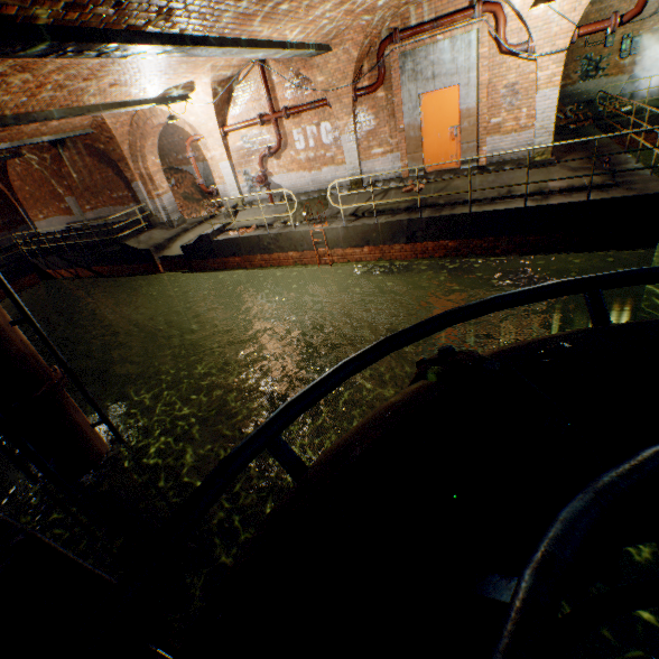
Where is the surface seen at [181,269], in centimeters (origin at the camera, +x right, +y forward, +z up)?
(-625, 1486, 251)

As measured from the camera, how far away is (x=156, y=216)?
1615 centimetres

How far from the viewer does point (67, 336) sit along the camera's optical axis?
19737 millimetres

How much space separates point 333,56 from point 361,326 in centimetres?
797

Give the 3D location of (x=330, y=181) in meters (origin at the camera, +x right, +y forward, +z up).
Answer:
(-0.01, 12.61, 5.20)

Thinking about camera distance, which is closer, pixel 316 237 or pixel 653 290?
pixel 316 237

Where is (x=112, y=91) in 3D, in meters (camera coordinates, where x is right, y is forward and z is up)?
(-5.25, 8.52, 5.75)

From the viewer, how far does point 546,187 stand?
373 inches

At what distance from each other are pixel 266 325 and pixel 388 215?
6.61 meters

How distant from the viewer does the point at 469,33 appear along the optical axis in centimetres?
918

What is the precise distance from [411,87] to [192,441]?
1274 centimetres

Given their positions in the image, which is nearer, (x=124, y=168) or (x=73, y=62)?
(x=73, y=62)

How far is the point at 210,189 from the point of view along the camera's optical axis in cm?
1485

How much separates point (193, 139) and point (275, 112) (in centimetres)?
366

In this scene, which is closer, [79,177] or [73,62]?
[73,62]

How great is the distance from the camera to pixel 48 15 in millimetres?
3394

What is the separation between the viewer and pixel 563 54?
868 cm

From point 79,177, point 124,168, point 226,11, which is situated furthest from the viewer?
point 79,177

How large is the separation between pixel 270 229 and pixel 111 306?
425 inches

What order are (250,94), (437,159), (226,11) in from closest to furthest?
(226,11) → (437,159) → (250,94)

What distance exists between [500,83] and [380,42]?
11.2 ft

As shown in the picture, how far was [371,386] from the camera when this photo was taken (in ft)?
39.7

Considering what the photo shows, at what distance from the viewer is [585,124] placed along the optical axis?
15369 millimetres
